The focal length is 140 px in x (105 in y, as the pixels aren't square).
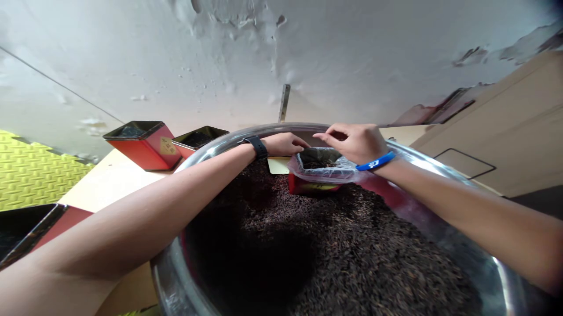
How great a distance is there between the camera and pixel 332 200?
389 mm

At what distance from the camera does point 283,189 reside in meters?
0.42

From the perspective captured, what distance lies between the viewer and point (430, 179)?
19.2 centimetres

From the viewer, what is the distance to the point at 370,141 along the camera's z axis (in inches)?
8.12

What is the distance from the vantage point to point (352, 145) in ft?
0.71

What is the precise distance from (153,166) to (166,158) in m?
0.05

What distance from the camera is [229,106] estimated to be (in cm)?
57.6

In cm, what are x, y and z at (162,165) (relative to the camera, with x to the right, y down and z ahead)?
(-37.5, 3.6, 45.7)

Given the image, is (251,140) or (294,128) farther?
(294,128)

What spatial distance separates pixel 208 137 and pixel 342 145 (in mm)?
376

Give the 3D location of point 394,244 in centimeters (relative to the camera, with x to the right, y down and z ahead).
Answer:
(22.1, 21.4, 25.4)

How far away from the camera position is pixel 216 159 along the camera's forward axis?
8.06 inches

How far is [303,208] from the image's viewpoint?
36.2 cm

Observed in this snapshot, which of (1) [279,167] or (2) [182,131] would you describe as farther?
(2) [182,131]

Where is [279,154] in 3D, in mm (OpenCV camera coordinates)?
(8, -8, 264)

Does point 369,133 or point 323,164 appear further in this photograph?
point 323,164

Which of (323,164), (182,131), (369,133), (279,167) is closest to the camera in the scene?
(369,133)

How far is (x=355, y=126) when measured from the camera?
21.2cm

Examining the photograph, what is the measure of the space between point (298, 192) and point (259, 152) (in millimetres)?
223

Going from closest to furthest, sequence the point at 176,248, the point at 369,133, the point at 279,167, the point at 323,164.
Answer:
the point at 176,248, the point at 369,133, the point at 323,164, the point at 279,167

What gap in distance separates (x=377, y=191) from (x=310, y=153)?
280mm

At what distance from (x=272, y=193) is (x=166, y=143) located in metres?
0.41

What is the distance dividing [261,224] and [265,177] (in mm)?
179
